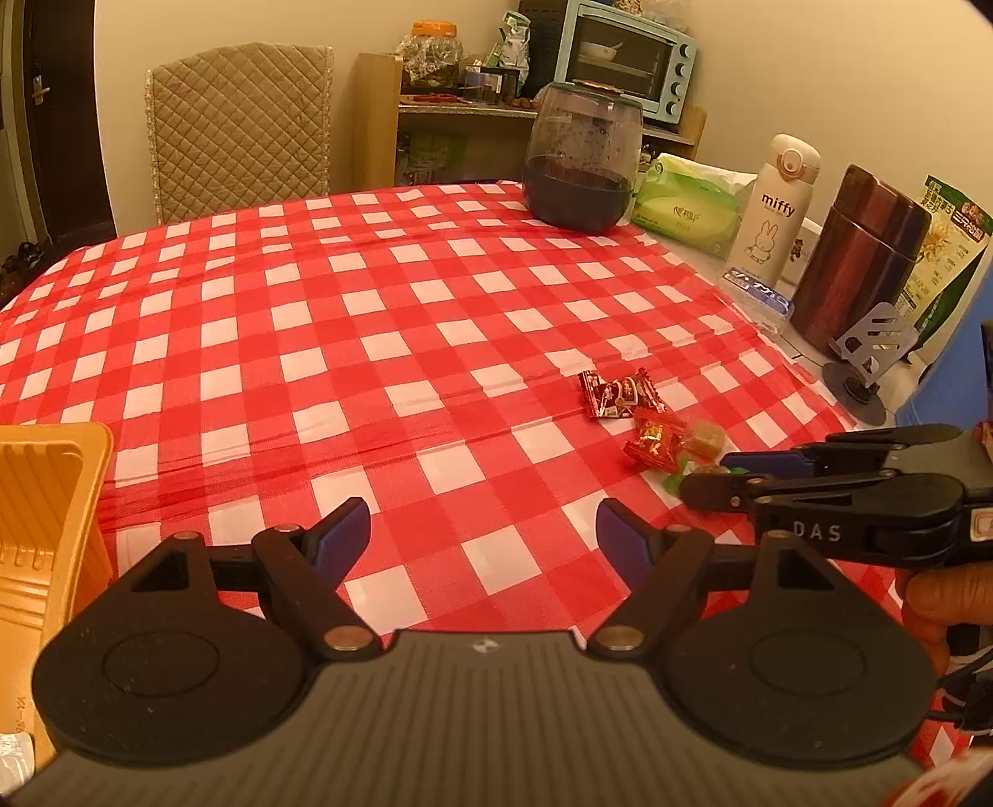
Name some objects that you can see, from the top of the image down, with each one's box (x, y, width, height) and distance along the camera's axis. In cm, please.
clear plastic container: [395, 20, 69, 69]; 88.8 cm
beige quilted chair: [146, 42, 187, 182]; 78.3 cm
clear plastic container: [524, 83, 118, 150]; 42.7 cm
white miffy bottle: [727, 134, 93, 153]; 40.3 cm
green snack bag: [631, 155, 125, 101]; 50.7 cm
brown wrapped candy: [578, 368, 87, 50]; 27.7 cm
red candy: [624, 408, 62, 66]; 24.5 cm

